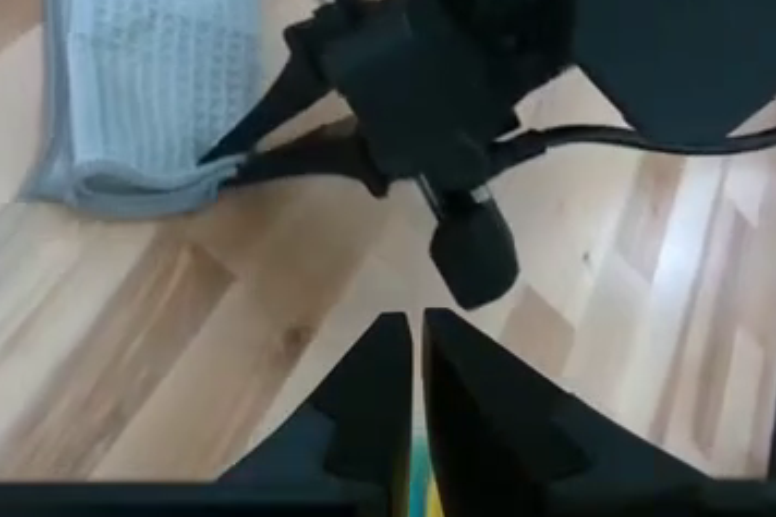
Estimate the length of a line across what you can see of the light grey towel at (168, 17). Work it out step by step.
Physical span ≈ 10.1 cm
Edge pixels: (47, 16), (258, 19)
Span in pixels = sqrt((258 - 47)^2 + (19 - 16)^2) = 211 px
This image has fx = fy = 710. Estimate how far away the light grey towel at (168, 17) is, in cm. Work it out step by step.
Depth = focal length * physical span / span in pixels = 710 * 10.1 / 211 = 34.0 cm
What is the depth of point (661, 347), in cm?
44.8
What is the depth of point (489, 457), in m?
0.07
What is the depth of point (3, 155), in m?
0.27
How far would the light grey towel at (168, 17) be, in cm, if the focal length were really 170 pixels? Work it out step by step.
Depth = focal length * physical span / span in pixels = 170 * 10.1 / 211 = 8.1 cm
